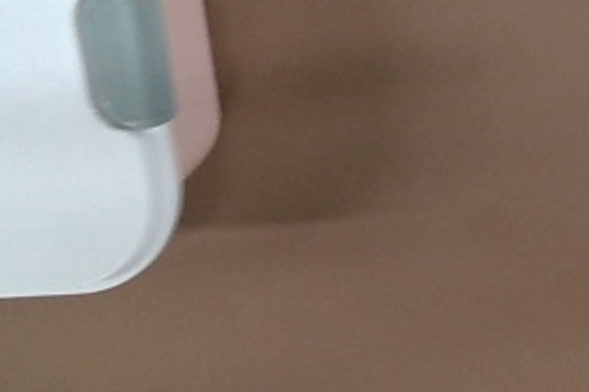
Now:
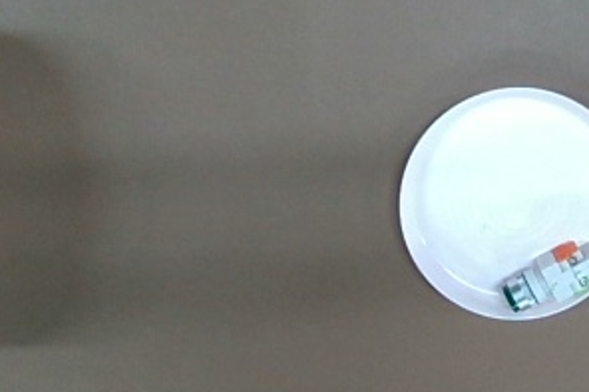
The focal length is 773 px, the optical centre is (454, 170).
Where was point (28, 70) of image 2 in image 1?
out of view
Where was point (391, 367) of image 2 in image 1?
out of view
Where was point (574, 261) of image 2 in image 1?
out of view
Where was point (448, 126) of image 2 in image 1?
out of view
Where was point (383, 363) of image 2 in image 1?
out of view
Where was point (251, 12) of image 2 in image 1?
out of view
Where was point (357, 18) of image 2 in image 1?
out of view
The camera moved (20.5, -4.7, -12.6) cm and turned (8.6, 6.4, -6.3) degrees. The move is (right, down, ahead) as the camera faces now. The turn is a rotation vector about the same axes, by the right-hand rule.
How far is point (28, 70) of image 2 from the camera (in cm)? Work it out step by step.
In image 1: out of view, so can't triangulate
Depth ≈ 60.3 cm
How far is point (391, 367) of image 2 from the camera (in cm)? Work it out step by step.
In image 1: out of view, so can't triangulate
Depth ≈ 63.9 cm
